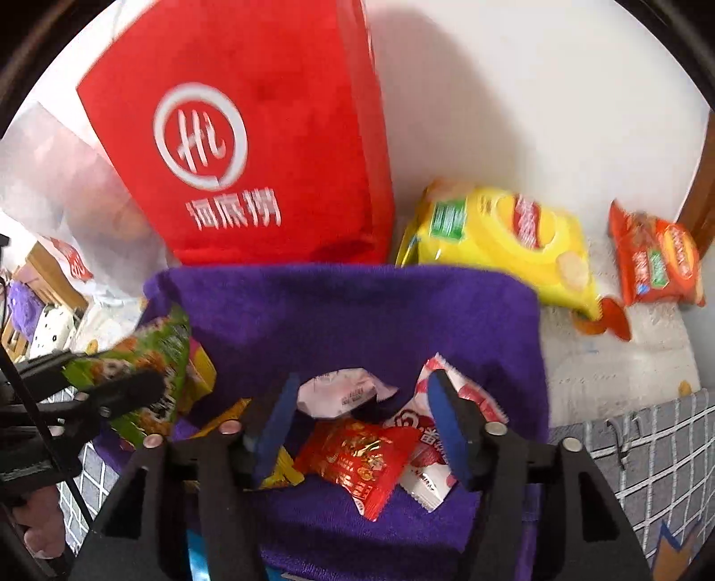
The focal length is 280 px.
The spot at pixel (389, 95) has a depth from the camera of 19.7 centimetres.
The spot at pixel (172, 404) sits 11.4 centimetres from the camera.
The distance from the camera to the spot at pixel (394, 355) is 19.0 centimetres.
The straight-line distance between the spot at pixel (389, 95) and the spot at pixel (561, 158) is 18.8 centimetres.
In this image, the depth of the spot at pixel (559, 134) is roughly 18.4 centimetres.
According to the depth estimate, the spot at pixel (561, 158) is 20.2 centimetres from the camera.
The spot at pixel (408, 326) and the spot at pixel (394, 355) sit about 2.5 centimetres from each other.
